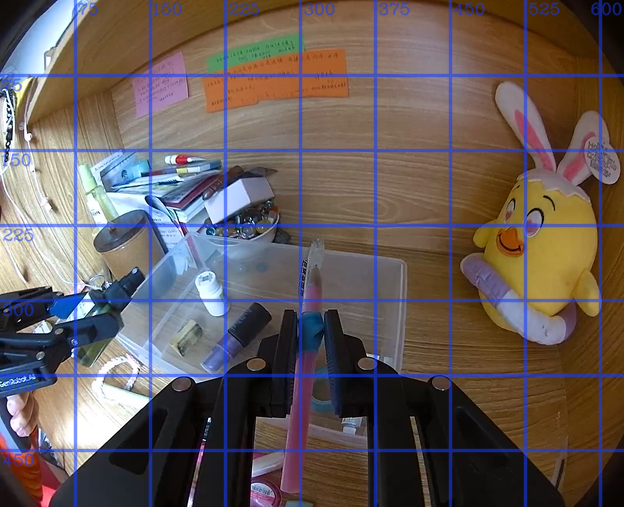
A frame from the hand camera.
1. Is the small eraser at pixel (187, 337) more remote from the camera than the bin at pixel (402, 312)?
Yes.
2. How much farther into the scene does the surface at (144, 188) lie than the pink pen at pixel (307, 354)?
15.3 cm.
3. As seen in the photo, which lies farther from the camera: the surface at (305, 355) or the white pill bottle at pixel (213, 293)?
The white pill bottle at pixel (213, 293).
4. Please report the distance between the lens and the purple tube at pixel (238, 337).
21.8 cm.
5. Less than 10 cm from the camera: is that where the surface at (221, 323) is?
No.
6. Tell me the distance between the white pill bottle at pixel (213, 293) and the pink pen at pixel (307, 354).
17.5 cm.
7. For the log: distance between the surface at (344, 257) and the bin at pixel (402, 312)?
8.0 cm.
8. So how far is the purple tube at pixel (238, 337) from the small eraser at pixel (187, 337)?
6.0 cm.
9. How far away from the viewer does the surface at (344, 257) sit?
22.7 cm.
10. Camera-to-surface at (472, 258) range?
21.8 cm.
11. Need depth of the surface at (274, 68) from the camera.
23.1 cm.
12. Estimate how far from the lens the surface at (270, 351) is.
8.9 cm.
